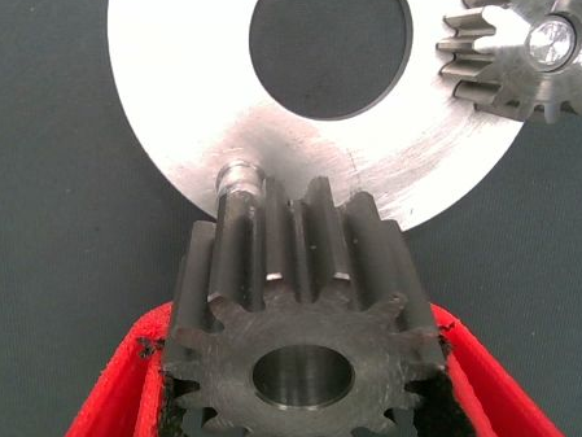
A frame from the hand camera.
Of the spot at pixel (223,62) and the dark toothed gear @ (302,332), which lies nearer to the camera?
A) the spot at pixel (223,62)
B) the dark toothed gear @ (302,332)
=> B)
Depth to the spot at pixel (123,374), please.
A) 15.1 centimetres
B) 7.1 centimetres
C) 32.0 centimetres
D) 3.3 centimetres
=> B)
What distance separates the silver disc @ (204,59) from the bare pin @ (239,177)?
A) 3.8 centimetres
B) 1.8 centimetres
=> A)
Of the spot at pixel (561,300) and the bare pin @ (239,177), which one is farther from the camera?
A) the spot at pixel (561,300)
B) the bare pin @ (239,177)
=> A)
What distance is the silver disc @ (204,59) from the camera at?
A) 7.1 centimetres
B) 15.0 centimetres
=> B)
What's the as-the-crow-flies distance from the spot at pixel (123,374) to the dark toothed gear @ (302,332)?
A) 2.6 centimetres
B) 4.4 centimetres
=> A)
